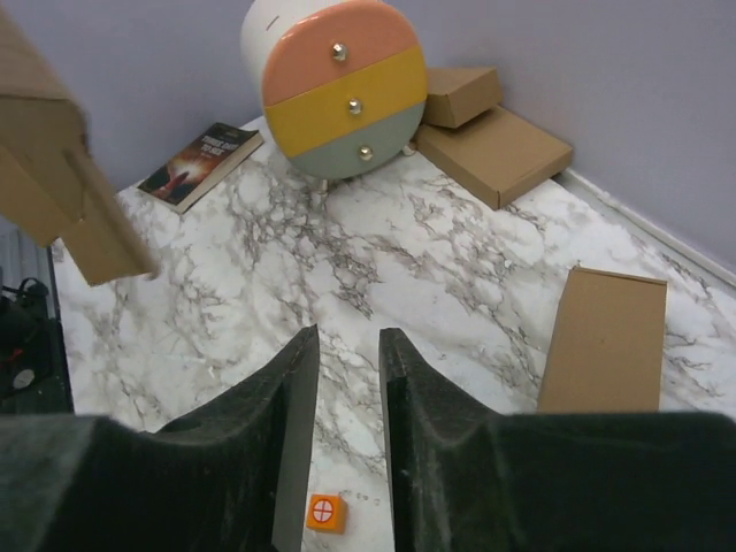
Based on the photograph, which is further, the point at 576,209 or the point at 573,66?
the point at 576,209

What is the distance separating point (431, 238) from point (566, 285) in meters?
0.198

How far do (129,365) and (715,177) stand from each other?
2.390ft

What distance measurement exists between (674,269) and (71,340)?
31.43 inches

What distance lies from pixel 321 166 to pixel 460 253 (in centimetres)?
24.3

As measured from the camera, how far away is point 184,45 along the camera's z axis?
2.619ft

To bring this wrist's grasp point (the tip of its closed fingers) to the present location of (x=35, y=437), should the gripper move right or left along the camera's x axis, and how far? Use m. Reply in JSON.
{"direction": "left", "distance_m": 0.018}

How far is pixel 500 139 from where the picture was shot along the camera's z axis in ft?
2.161

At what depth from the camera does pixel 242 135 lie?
84.8cm

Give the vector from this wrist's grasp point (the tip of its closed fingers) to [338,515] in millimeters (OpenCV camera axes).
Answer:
(-22, 199, 263)

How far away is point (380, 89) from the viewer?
23.99 inches

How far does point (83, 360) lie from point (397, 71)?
1.913ft

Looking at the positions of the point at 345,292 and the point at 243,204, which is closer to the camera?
the point at 345,292

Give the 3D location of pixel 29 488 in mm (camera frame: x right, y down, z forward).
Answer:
(-23, 14, 31)

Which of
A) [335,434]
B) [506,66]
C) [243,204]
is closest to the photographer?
[335,434]

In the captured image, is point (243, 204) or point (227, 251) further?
point (243, 204)

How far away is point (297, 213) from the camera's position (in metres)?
0.707

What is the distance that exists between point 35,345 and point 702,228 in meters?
0.889

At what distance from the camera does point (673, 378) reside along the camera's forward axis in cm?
44.4

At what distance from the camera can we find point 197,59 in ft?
2.697

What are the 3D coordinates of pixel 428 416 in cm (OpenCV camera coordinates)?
(1.0, 2.3, 7.5)

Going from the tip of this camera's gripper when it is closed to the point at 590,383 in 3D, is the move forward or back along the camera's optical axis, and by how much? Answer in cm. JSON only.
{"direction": "forward", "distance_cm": 26.0}

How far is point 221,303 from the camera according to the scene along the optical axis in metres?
0.629

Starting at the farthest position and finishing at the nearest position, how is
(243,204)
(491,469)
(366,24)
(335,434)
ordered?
(243,204)
(366,24)
(335,434)
(491,469)

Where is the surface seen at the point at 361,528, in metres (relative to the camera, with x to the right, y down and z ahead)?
(-0.008, 0.236, 0.424)

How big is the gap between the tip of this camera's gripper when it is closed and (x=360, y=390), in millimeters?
375

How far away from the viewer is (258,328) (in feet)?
1.934
